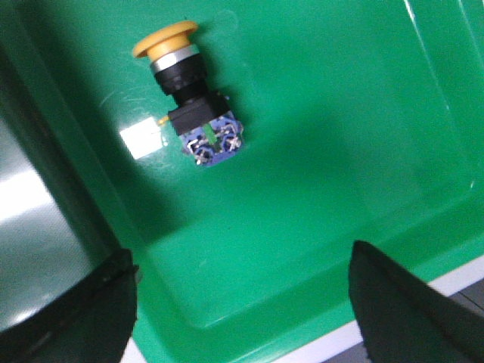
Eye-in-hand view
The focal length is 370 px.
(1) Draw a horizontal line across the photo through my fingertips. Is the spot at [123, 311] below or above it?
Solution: below
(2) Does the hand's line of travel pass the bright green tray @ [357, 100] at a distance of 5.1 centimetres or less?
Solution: no
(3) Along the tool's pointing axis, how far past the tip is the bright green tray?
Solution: about 14.7 centimetres
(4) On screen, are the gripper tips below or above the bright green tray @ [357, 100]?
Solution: below
